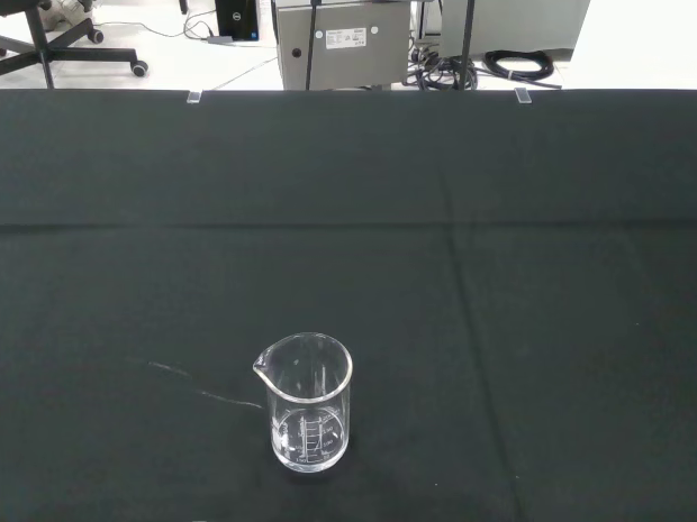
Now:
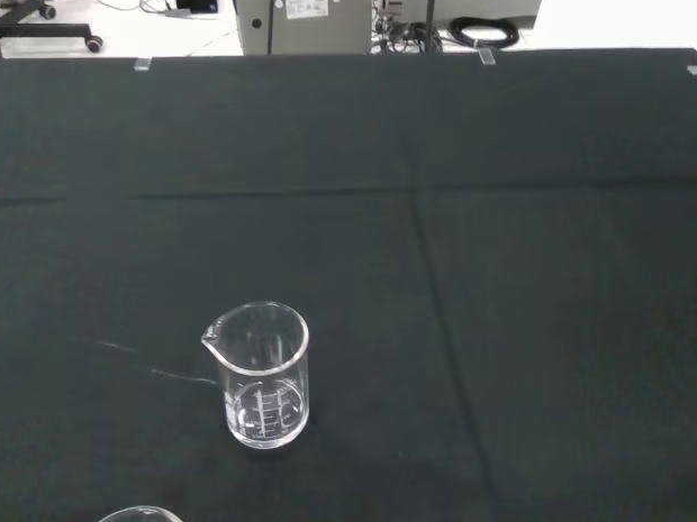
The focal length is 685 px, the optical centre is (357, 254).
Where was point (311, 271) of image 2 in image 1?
[352, 302]
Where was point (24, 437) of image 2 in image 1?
[83, 452]
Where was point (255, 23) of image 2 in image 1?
[295, 52]
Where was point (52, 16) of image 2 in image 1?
[99, 40]
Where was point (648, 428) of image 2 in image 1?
[676, 467]
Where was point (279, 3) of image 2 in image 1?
[319, 34]
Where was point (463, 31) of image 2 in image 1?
[498, 63]
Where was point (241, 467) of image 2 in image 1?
[284, 489]
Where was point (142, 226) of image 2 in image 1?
[193, 254]
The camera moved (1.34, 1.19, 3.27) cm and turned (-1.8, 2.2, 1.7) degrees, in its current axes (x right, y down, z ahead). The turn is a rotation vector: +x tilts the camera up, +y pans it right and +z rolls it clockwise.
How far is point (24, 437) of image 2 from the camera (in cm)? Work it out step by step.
In image 1: (83, 452)
Lens distortion: small
Without the rotation = (83, 452) rotated by (1.8, -2.2, -1.7) degrees = (60, 440)
Parallax in x = 60 - 24 = 36 px
Pixels from centre = 60 - 357 = -297 px
Depth = (focal length * move right - pixels from centre * move ahead) / parallax = (685 * 1.34 - (-297) * 3.27) / 36 = (917.9 - (-971.19)) / 36 = 1889.09 / 36 = 52.5 cm
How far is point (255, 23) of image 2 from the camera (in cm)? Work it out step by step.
In image 1: (295, 52)
Lens distortion: small
Without the rotation = (295, 52) rotated by (1.8, -2.2, -1.7) degrees = (261, 30)
Parallax in y = 30 - 23 = 7 px, too small to triangulate
Estimated depth ~ 210.9 cm
